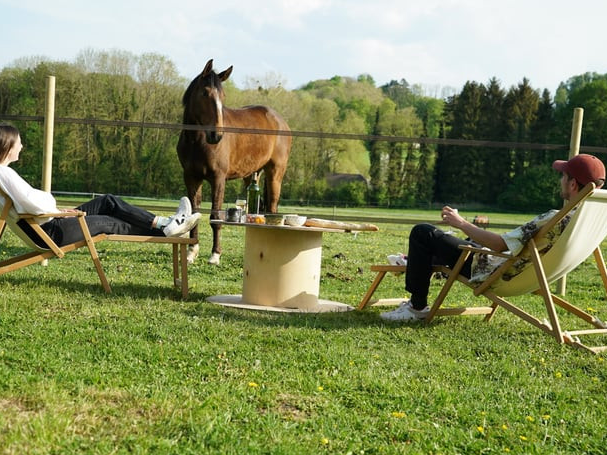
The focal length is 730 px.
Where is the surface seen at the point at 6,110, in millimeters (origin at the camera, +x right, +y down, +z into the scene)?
(-12931, -5095, 31117)

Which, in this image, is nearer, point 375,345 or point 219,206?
point 375,345

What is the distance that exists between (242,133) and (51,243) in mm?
4712

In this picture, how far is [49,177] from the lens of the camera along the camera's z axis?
293 inches

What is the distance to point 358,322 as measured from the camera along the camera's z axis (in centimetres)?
545

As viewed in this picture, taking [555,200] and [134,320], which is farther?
[555,200]

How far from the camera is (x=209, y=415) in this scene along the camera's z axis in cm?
300

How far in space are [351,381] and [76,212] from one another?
107 inches

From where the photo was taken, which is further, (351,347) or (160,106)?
(160,106)

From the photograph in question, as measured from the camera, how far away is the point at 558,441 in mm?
3183

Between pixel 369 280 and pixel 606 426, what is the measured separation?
5.07m

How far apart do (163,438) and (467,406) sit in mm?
1523

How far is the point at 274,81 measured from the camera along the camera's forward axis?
39.1 m

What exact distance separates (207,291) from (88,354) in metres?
2.86

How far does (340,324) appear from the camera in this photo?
5.30 metres

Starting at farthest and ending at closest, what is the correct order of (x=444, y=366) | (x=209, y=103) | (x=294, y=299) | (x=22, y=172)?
1. (x=22, y=172)
2. (x=209, y=103)
3. (x=294, y=299)
4. (x=444, y=366)

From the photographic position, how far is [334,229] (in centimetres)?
584

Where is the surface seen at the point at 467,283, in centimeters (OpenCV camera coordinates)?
(120, 41, 535)

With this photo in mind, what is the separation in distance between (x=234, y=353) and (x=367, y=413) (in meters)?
1.06

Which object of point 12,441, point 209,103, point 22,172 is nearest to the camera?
point 12,441

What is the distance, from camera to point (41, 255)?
5.52 meters

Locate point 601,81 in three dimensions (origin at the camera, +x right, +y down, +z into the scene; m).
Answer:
(21.80, -10.69, 53.84)

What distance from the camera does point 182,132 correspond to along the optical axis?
8956 mm
